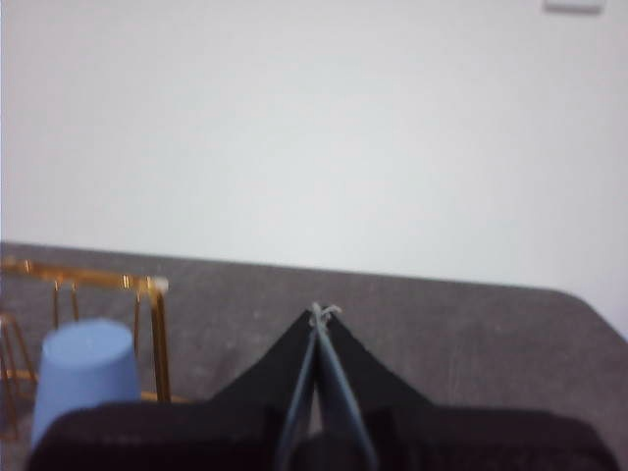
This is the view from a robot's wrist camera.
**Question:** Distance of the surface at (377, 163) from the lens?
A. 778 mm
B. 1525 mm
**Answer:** A

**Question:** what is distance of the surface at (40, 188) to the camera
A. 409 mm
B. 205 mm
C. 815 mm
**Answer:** C

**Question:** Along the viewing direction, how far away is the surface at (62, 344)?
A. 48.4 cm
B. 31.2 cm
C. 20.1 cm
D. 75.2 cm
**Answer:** B

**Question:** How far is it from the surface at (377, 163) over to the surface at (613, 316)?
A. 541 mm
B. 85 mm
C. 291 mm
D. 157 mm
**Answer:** A

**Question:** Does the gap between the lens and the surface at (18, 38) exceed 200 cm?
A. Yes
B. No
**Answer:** B

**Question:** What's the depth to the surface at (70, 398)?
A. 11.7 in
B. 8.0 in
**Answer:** A

